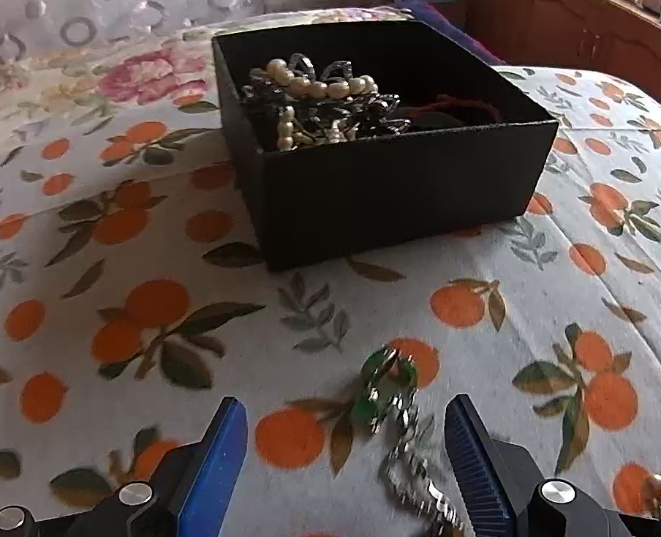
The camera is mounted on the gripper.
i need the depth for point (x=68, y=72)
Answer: 37.9 inches
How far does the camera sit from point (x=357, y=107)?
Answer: 5.7 inches
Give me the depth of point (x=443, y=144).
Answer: 6.1 inches
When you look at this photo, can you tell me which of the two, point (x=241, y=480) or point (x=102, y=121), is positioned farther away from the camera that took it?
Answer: point (x=102, y=121)
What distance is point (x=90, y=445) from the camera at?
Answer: 5.0 inches
